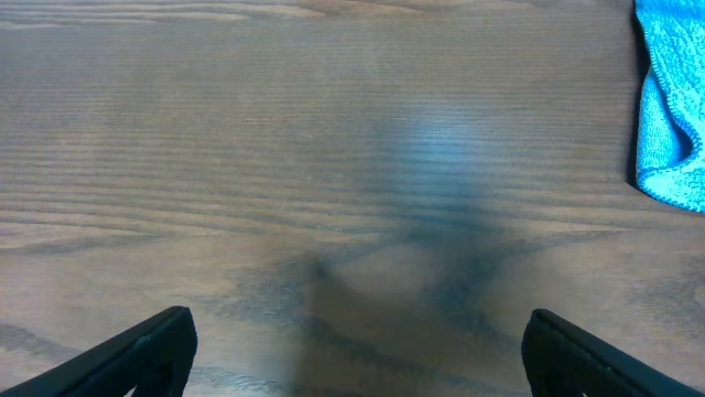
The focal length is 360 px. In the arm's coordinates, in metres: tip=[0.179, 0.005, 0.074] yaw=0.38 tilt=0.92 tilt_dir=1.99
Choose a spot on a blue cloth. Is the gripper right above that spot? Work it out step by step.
Blue cloth: at (672, 18)
Spot straight below the gripper: (360, 347)
Gap right in the picture ≈ 0.213 m
Gap up in the picture ≈ 0.208 m
Picture right, in the arm's axes = (cos(yaw), sin(yaw)) = (cos(0.38), sin(0.38)) = (0.929, 0.371)
Picture up, in the arm's axes = (-sin(yaw), cos(yaw)) = (-0.371, 0.929)
Move = gap right × picture right + gap up × picture up = 0.213 × (0.929, 0.371) + 0.208 × (-0.371, 0.929) = (0.121, 0.272) m
Goal = tip + move = (0.179, 0.005) + (0.121, 0.272) = (0.300, 0.277) m
Distance to move = √(0.121² + 0.272²) = 0.298 m
Lined up (within 0.02 m)? 0.298 ≥ 0.02, so no
